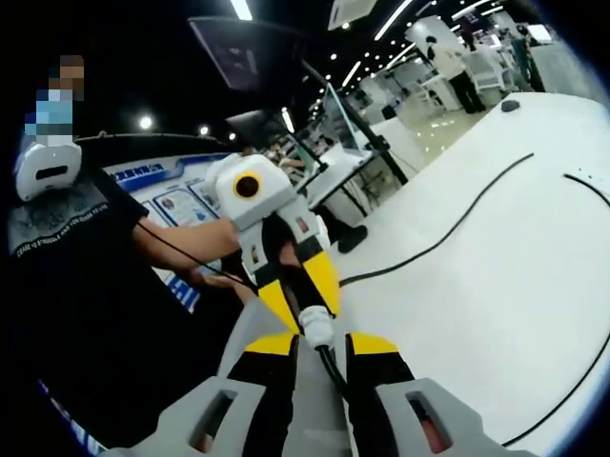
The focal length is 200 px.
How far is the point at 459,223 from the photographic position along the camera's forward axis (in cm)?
31.5

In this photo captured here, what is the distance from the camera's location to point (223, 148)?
327.4 cm

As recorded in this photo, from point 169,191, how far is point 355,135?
2165 mm

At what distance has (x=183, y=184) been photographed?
80.35 inches

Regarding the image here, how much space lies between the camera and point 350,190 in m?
1.78

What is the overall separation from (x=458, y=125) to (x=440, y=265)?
3416 mm

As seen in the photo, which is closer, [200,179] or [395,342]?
[395,342]

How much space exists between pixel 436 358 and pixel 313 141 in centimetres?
516.2

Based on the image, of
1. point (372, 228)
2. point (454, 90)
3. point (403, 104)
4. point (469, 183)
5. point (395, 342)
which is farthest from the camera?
point (403, 104)

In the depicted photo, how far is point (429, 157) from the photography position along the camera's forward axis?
2.28 metres

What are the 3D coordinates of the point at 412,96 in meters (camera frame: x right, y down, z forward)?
(2.476, -3.556, 3.739)

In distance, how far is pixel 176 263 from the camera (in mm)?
353

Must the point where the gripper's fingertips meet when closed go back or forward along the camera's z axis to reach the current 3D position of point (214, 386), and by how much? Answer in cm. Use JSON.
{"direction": "back", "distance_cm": 7.7}

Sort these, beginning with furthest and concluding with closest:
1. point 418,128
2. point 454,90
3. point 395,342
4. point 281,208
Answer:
point 418,128
point 454,90
point 395,342
point 281,208

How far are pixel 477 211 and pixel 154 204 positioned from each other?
7.503ft

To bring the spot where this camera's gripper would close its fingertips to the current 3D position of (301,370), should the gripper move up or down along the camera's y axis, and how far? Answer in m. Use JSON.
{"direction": "down", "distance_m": 0.164}

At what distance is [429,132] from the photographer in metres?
2.90

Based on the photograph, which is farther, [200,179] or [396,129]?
[200,179]

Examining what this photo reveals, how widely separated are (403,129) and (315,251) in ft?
6.79

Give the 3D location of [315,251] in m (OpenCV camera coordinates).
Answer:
(0.001, 0.012, 0.161)

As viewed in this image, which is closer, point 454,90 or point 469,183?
point 469,183

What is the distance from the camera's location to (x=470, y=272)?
23.6cm

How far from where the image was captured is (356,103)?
174.47 inches

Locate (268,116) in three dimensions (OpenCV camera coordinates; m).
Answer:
(-0.334, -0.877, 1.253)

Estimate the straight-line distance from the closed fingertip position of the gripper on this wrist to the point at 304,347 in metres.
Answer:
0.24

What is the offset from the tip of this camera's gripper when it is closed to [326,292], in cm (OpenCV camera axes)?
(0.5, -2.2, 1.4)

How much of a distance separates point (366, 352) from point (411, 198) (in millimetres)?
516
